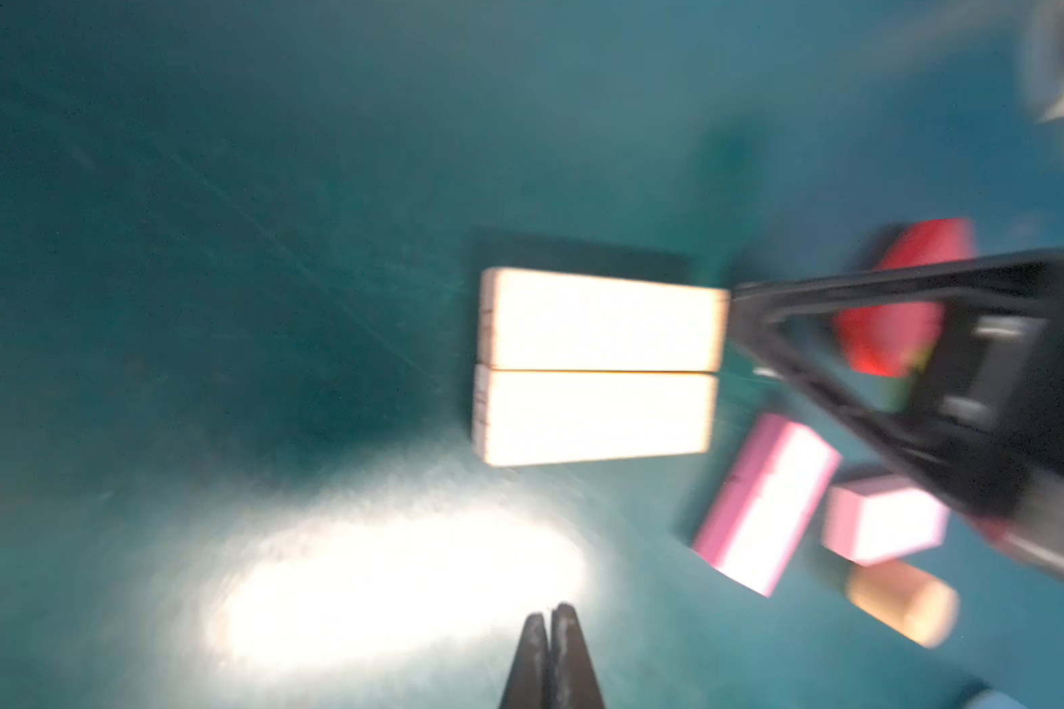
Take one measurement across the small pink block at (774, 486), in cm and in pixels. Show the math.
Physical size: about 6.0 cm
Opposite edges: (728, 575), (806, 427)
Size in pixels = sqrt((806 - 728)^2 + (575 - 427)^2) = 167 px
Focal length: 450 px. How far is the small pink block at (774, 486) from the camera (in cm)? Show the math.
Distance from the camera = focal length * physical size / size in pixels = 450 * 6.0 / 167 = 16.2 cm
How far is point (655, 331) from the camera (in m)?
0.137
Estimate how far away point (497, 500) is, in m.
0.143
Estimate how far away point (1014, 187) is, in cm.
23.1
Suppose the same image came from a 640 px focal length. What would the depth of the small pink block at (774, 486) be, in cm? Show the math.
Distance from the camera = focal length * physical size / size in pixels = 640 * 6.0 / 167 = 23.0 cm
